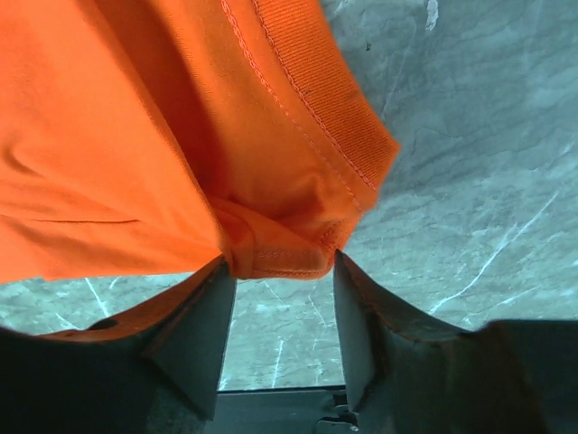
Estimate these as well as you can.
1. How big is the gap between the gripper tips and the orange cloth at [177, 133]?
Roughly 0.065 m.
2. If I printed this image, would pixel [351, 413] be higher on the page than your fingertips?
No.
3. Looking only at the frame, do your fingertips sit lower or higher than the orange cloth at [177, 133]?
Lower.
